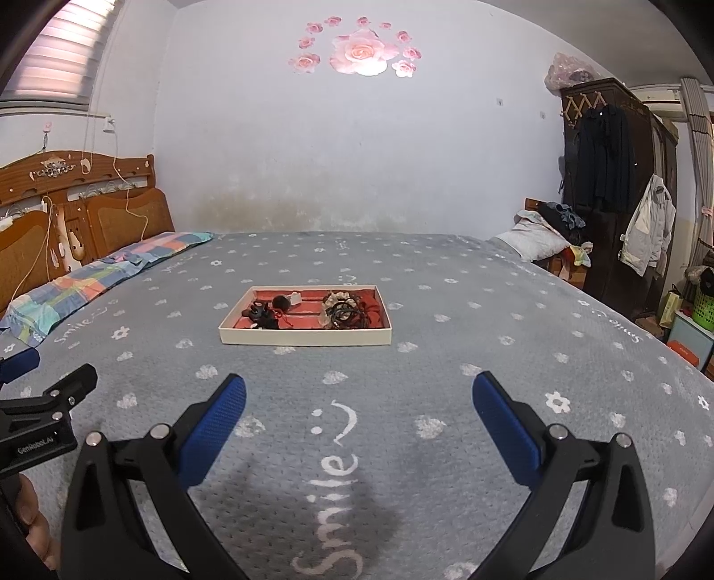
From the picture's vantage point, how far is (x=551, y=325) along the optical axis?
56.2 cm

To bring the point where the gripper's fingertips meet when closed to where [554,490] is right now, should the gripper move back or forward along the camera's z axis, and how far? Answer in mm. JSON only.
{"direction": "back", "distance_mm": 88}

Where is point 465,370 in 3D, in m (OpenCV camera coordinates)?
(0.178, 0.127, 0.418)

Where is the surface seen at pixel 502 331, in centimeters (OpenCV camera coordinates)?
(31.7, 8.3, 54.2)

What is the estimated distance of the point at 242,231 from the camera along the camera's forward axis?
1.663 m

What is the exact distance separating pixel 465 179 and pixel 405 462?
1.784 meters

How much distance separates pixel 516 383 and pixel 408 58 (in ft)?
6.314

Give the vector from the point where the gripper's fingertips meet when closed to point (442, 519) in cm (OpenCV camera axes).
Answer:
(7.9, 17.7, 5.5)

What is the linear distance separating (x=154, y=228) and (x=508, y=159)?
2405 millimetres

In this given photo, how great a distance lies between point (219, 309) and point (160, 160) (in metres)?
1.639

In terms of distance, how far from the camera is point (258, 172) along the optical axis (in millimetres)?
1535

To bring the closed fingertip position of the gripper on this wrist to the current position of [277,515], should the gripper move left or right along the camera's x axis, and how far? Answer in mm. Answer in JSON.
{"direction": "left", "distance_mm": 76}

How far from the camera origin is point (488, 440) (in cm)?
27.4

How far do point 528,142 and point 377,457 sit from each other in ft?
7.147

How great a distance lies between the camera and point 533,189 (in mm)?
1643

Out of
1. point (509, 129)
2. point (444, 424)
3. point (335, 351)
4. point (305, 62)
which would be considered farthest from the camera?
point (509, 129)

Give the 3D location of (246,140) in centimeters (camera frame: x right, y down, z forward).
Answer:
(-70.6, -96.6, 144.8)

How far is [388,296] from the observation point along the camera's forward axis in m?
0.731

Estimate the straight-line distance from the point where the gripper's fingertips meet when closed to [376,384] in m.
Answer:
0.280

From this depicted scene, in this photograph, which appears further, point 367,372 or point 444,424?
point 367,372

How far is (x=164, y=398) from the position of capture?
0.314 meters

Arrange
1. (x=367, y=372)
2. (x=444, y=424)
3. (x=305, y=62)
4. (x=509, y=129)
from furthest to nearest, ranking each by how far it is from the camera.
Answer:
(x=509, y=129), (x=305, y=62), (x=367, y=372), (x=444, y=424)

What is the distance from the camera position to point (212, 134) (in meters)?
1.402

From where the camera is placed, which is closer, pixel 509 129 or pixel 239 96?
pixel 239 96

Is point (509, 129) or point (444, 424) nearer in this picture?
point (444, 424)

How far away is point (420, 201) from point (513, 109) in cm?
107.4

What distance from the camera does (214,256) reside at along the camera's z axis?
3.724ft
